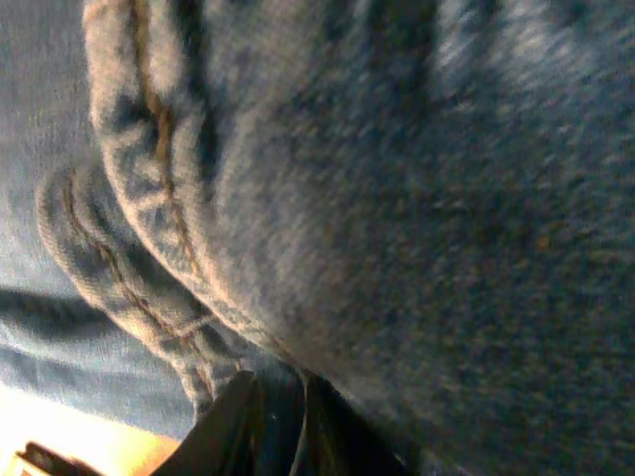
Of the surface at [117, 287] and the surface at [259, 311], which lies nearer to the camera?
surface at [259, 311]

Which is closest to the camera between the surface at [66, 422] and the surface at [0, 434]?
surface at [66, 422]

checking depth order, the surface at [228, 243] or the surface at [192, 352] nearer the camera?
surface at [228, 243]

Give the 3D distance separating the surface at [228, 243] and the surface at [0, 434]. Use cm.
68.9

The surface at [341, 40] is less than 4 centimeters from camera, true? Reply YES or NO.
NO

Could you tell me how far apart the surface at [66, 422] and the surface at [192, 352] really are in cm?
27.2

